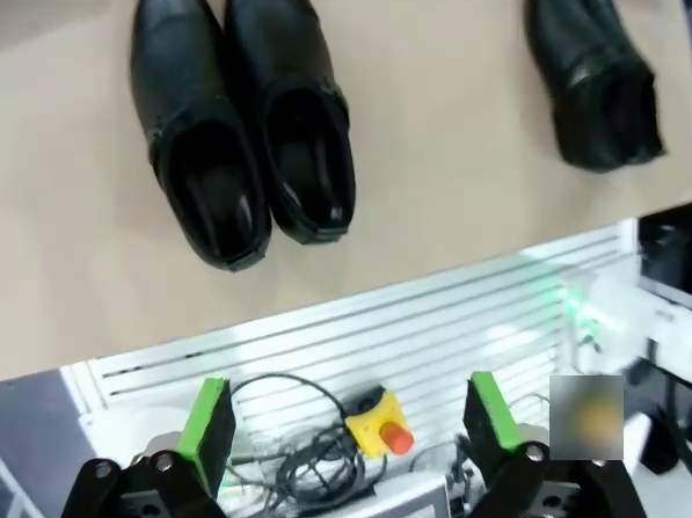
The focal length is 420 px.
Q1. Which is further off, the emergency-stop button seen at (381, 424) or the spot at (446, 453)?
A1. spot at (446, 453)

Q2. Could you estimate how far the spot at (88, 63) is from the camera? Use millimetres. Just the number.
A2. 302

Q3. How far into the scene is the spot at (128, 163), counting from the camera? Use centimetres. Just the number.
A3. 33.6

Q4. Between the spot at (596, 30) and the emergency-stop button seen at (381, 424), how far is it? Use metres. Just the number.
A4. 0.587

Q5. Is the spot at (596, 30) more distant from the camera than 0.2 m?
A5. Yep

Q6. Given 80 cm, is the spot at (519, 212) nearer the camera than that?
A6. Yep

